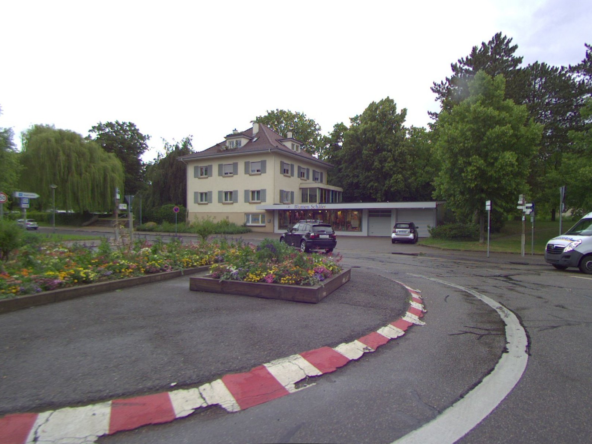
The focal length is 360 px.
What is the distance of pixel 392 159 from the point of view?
4780 cm

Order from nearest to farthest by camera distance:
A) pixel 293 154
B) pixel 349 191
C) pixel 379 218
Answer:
pixel 379 218 → pixel 293 154 → pixel 349 191

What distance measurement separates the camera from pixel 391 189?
49.0 meters

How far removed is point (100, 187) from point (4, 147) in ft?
62.0

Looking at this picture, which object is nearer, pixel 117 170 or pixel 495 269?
pixel 495 269

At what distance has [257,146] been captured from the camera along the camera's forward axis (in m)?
40.6

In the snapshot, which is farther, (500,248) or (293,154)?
(293,154)

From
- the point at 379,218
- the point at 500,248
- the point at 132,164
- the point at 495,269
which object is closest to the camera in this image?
the point at 495,269

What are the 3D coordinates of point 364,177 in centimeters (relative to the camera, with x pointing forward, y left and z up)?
(4883, -917, 579)

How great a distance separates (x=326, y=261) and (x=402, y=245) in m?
17.3

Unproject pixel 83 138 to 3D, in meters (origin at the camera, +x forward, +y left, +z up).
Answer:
(57.52, 33.21, 12.50)

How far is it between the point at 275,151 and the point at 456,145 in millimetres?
23399

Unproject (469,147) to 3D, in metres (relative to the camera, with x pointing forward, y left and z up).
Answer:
(21.77, -10.45, 4.30)

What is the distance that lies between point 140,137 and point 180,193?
96.2 ft

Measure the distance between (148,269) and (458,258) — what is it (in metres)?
14.0

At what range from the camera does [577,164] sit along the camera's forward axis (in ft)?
72.2

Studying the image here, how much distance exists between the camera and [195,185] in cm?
4670

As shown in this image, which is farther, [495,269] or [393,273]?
[495,269]

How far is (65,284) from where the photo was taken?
5975mm

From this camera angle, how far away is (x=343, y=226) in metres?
36.7

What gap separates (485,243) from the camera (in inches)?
904

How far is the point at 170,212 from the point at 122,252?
137 ft

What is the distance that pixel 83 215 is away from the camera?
5951 cm
